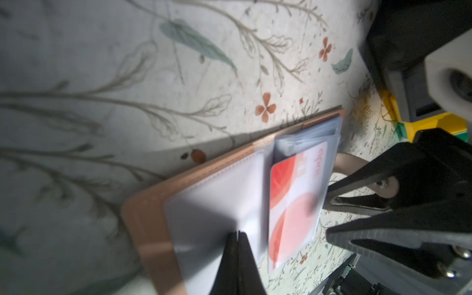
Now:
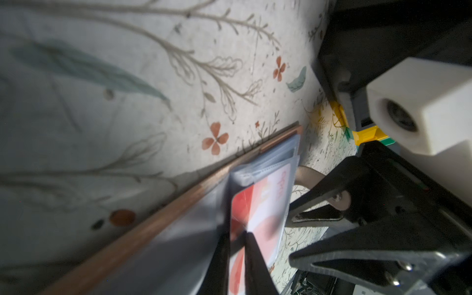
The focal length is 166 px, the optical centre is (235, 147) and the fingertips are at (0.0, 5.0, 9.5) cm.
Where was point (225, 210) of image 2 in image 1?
[268, 174]
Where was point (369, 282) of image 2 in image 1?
[416, 271]
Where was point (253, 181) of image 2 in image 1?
[295, 151]
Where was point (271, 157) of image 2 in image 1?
[313, 132]
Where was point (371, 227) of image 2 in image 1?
[423, 209]
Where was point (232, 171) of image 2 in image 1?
[277, 139]
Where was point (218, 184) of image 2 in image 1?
[265, 147]
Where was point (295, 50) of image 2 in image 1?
[342, 31]
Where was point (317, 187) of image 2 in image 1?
[358, 172]
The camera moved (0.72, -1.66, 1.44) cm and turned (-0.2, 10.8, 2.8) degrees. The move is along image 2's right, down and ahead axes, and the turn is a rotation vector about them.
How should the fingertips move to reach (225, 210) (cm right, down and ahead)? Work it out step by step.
In image 1: (268, 174)
Lens distortion: small
With the camera's turn undone = (268, 174) rotated by (0.2, -10.8, -2.8) degrees = (238, 172)
Parallax in y = 172 - 210 = -38 px
Pixels from centre = 172 - 147 = 25 px
Depth = (focal length · move down - pixels from centre · move ahead) / parallax = (166 · (-1.66) - 25 · 1.44) / (-38) = (-275.56 - 36) / (-38) = -311.56 / (-38) = 8.2 cm
Right of the camera ≈ -0.5 cm
Down from the camera ≈ 2.9 cm
From the fingertips = (right, down, depth) - fingertips = (-0.5, 2.9, 8.2) - (0.0, 5.0, 9.5) = (-0.5, -2.1, -1.3) cm
Would the fingertips close on that exact spot? no
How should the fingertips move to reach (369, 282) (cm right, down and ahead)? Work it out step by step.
In image 1: (416, 271)
Lens distortion: small
With the camera's turn undone = (416, 271) rotated by (0.2, -10.8, -2.8) degrees = (363, 244)
Parallax in y = 244 - 282 = -38 px
Pixels from centre = 244 - 147 = 97 px
Depth = (focal length · move down - pixels from centre · move ahead) / parallax = (166 · (-1.66) - 97 · 1.44) / (-38) = (-275.56 - 139.68) / (-38) = -415.24 / (-38) = 10.9 cm
Right of the camera ≈ 8.8 cm
Down from the camera ≈ 8.4 cm
From the fingertips = (right, down, depth) - fingertips = (8.8, 8.4, 10.9) - (0.0, 5.0, 9.5) = (8.8, 3.4, 1.4) cm
Would the fingertips close on that exact spot? no
